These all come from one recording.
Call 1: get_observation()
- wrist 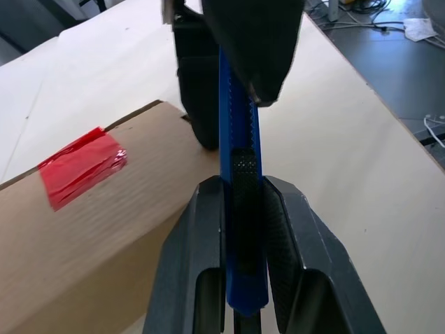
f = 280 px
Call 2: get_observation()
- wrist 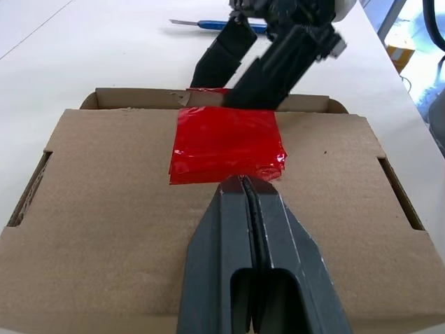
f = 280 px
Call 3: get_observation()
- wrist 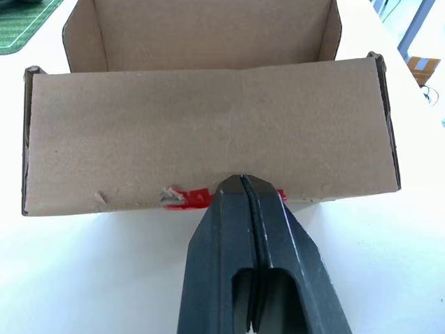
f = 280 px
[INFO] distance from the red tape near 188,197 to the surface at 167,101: 3.9 centimetres
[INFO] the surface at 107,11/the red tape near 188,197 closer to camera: the red tape near 188,197
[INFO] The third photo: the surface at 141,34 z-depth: 19.6 centimetres
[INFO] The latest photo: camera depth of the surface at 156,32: 19.7 centimetres
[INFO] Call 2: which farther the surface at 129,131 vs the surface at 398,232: the surface at 129,131
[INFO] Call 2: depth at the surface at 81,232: 9.4 centimetres
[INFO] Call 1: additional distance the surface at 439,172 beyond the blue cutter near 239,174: 10.3 centimetres
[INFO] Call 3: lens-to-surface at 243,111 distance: 11.0 centimetres
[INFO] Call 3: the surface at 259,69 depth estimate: 11.3 centimetres
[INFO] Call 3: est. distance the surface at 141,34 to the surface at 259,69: 12.4 centimetres
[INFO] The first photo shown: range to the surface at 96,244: 12.2 centimetres
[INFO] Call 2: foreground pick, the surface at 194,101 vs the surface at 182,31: the surface at 194,101
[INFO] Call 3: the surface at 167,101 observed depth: 10.9 centimetres
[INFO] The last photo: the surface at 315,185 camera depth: 10.6 centimetres
